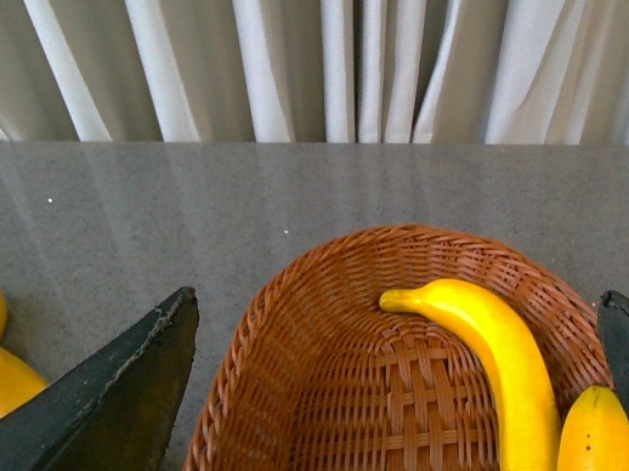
In the photo, the wicker basket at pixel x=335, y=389 is found to the left of the gripper.
The axial distance from the jaws to the wicker basket is 0.15 m.
